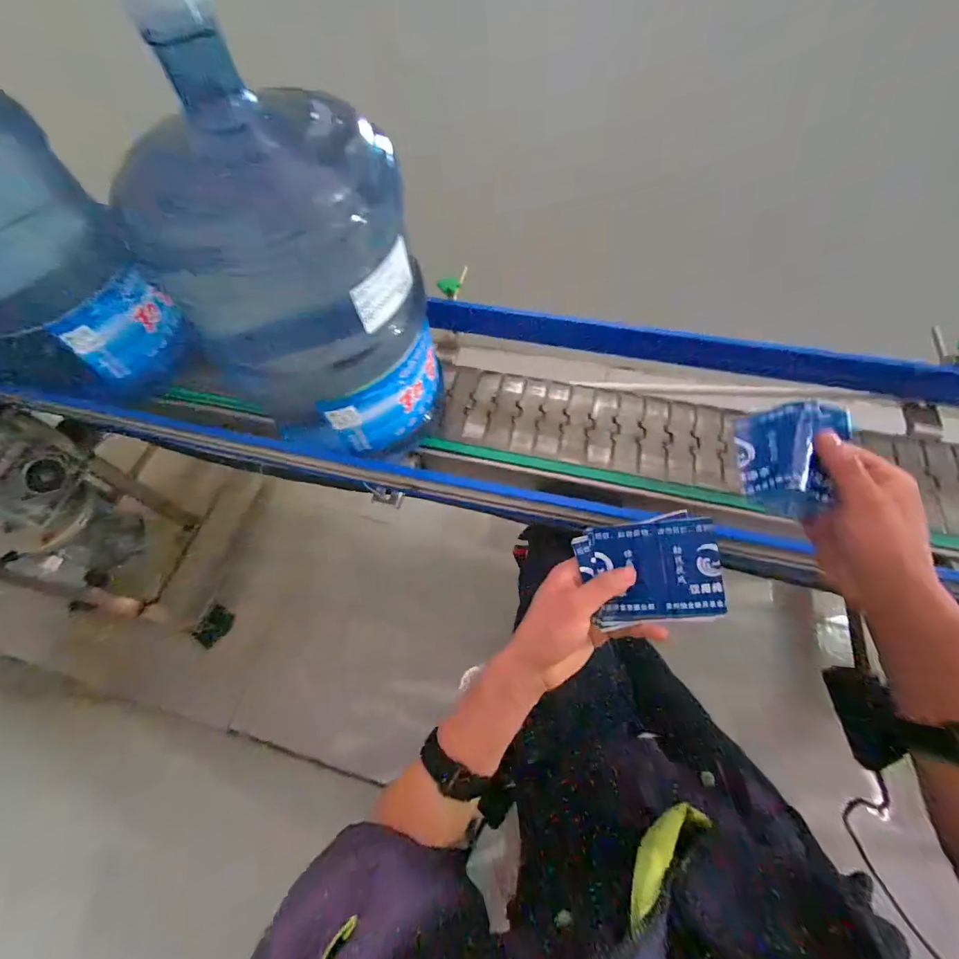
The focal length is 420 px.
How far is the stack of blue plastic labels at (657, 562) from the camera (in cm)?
35.3
